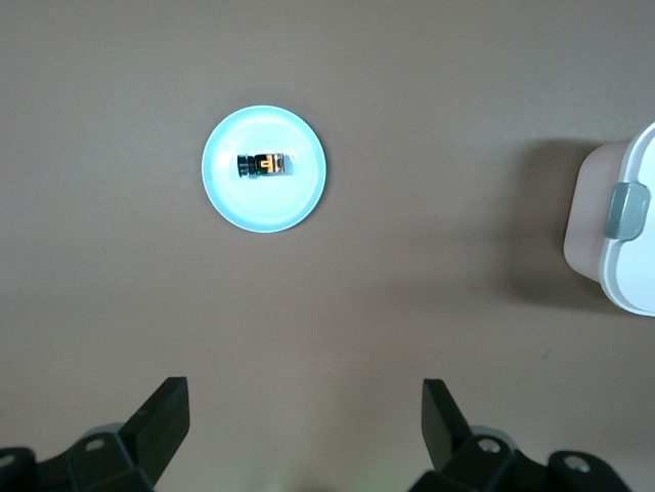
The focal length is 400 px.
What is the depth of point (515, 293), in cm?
62.2
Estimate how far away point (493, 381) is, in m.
0.648
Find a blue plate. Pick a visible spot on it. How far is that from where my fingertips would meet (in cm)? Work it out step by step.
Where the fingertips would meet: pixel (305, 400), depth ~ 16.4 cm
Blue plate: pixel (262, 204), depth ~ 60.5 cm
Forward = object depth - fingertip depth = 60.5 - 16.4 = 44.1 cm
Right of the fingertips ~ -9.4 cm
Down from the fingertips ~ -13.2 cm
Distance = sqrt(forward**2 + right**2 + down**2) = sqrt(44.1**2 + (-9.4)**2 + (-13.2)**2) = 47.0 cm
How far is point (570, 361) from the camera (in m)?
0.638
